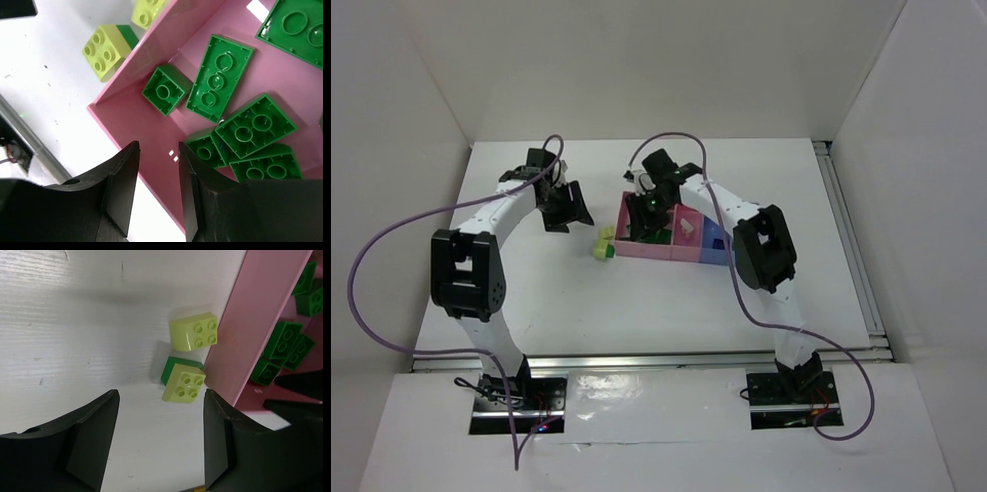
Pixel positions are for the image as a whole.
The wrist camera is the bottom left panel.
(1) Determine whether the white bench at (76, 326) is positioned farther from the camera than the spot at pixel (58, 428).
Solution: Yes
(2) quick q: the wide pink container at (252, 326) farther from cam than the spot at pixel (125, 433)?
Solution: No
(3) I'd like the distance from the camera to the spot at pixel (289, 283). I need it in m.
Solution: 0.15
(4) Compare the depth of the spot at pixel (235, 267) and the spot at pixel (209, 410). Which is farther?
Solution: spot at pixel (235, 267)
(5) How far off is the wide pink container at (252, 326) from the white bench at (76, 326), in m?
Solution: 0.16
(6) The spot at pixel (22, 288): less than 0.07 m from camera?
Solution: No
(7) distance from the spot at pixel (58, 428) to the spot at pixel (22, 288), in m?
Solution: 0.14
